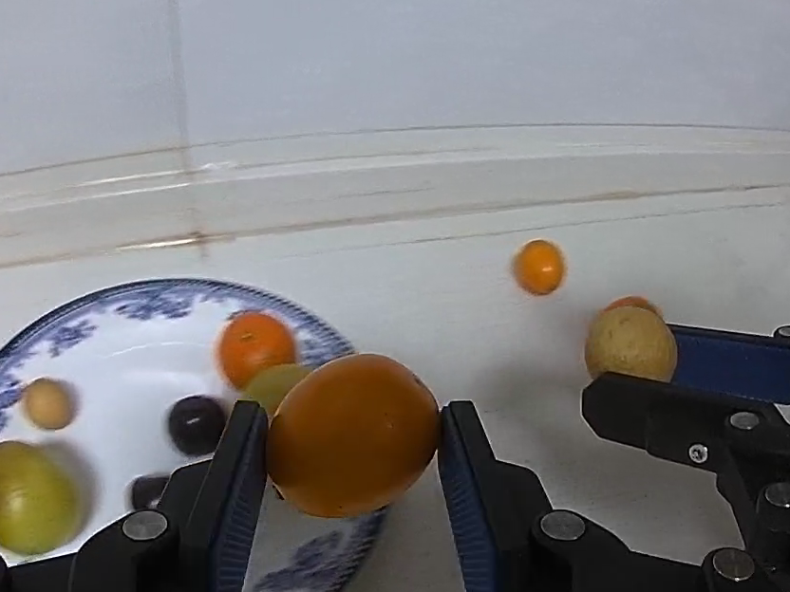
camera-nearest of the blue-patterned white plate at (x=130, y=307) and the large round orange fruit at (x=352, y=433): the large round orange fruit
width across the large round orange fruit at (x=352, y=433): 4 cm
